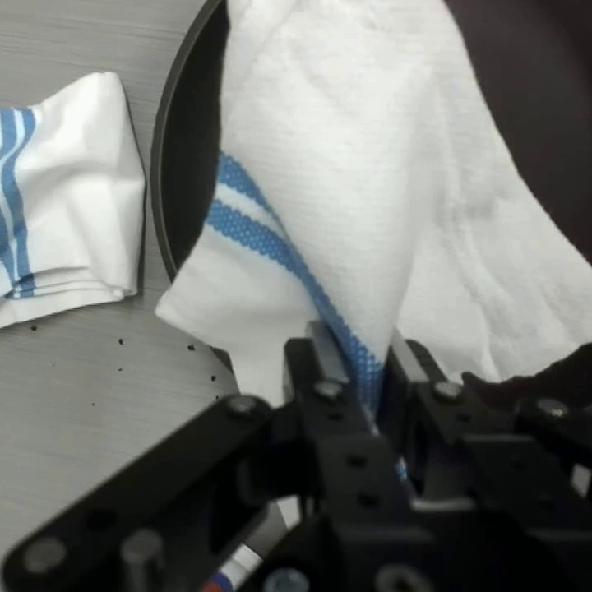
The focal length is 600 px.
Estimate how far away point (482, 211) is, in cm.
15.5
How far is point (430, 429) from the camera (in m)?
0.119
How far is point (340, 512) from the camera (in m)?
0.086
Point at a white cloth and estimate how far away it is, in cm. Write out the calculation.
Pixel: (25, 175)
Edges: (13, 108), (46, 314)
Size in the image = √((46 − 13)² + (314 − 108)²) = 209 px
Real size ≈ 14.4 cm
Depth = focal length × real size ÷ size in the image = 600 × 14.4 ÷ 209 = 41.3 cm
